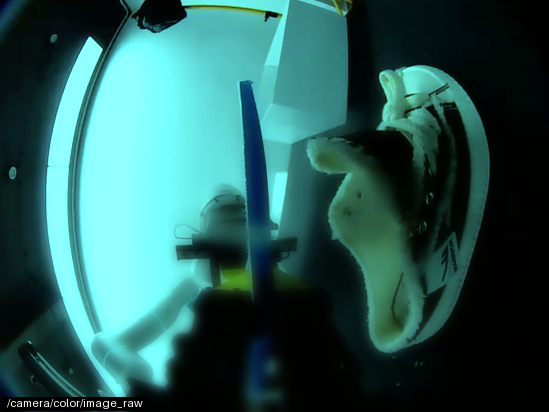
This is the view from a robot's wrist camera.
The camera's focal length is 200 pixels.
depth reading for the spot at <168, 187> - 132.7 cm
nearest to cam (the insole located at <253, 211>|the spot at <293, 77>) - the insole located at <253, 211>
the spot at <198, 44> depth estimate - 117.4 cm
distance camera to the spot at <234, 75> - 128.7 cm
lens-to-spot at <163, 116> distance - 124.3 cm
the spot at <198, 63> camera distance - 121.6 cm
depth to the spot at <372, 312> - 15.0 cm
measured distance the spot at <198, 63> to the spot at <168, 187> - 102.1 cm
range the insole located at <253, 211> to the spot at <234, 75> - 159.7 cm
